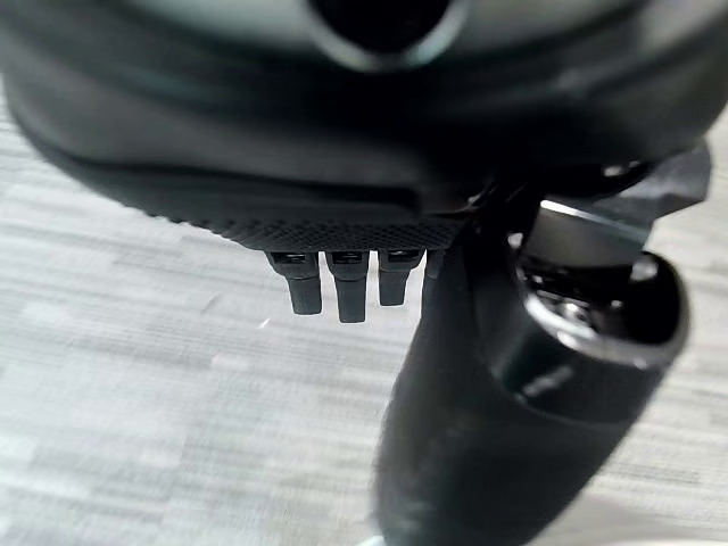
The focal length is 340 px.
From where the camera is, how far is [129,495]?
49.7 cm

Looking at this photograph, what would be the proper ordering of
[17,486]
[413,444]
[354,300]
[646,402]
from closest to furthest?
1. [646,402]
2. [413,444]
3. [354,300]
4. [17,486]

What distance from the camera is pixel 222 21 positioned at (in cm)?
3.9

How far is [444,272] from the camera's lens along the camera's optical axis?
0.243 ft

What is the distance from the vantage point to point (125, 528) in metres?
0.485

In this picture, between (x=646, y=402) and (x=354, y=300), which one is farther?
(x=354, y=300)

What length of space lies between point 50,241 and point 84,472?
0.387 metres

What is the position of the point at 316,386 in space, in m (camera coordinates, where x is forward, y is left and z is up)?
(0.556, 0.102, -0.157)

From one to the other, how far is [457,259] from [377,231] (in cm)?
1.9

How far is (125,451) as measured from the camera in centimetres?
51.5

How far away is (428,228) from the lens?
75mm

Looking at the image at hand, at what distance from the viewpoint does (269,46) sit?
0.136ft

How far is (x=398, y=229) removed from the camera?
0.246 ft

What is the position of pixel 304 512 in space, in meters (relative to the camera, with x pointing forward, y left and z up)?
(0.502, 0.109, -0.321)

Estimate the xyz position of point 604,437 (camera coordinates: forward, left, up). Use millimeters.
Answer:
(59, -38, -25)

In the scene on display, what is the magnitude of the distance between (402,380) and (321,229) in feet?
0.134

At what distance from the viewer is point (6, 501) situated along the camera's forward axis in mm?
482

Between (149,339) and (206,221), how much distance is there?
23.81 inches

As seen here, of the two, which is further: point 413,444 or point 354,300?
point 354,300

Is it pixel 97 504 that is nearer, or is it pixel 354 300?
pixel 354 300

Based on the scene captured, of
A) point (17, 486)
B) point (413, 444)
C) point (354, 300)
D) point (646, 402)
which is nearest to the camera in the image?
point (646, 402)

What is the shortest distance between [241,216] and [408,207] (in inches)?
1.25

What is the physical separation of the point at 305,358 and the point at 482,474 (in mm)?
522
